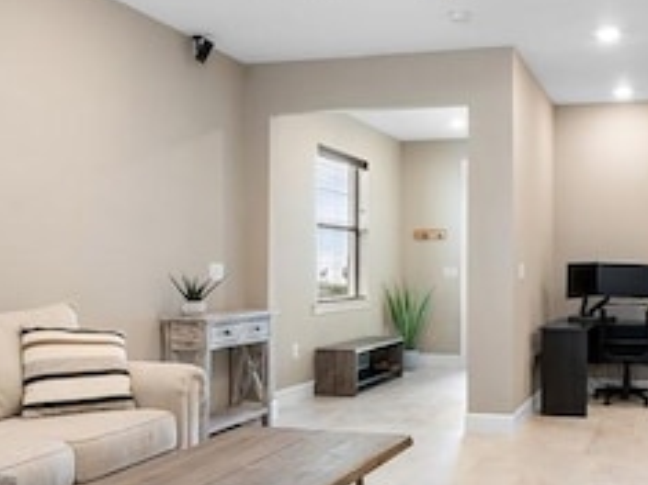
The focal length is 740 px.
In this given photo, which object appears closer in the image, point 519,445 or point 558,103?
point 519,445

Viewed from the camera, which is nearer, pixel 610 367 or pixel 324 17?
pixel 324 17

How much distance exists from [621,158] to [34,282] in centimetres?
491

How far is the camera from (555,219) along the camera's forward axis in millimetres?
6719

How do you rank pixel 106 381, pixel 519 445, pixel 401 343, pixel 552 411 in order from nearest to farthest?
pixel 106 381, pixel 519 445, pixel 552 411, pixel 401 343

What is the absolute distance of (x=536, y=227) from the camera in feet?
19.3

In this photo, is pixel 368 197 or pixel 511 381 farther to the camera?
pixel 368 197

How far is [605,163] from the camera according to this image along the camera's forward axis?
21.5ft

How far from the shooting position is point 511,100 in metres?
5.07

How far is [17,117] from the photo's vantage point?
4.08 meters

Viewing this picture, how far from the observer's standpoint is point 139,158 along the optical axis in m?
4.88

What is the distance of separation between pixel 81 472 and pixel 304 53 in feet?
11.8

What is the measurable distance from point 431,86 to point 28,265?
2.87 metres

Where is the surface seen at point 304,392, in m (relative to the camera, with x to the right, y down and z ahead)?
(-0.11, 1.36, 6.72)

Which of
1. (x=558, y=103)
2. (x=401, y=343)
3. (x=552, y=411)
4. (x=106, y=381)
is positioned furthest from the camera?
(x=401, y=343)

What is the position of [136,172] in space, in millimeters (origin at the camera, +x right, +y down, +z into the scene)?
(-1085, -416, 4861)

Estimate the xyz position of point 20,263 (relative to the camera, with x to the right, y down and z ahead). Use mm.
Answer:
(-1467, 119, 4075)

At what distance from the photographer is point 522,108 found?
537 centimetres

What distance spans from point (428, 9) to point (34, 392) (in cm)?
296

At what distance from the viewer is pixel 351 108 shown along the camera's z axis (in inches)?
224

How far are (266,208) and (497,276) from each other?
1.91 metres

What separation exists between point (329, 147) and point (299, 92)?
154 cm

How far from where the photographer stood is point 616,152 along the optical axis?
6517 millimetres
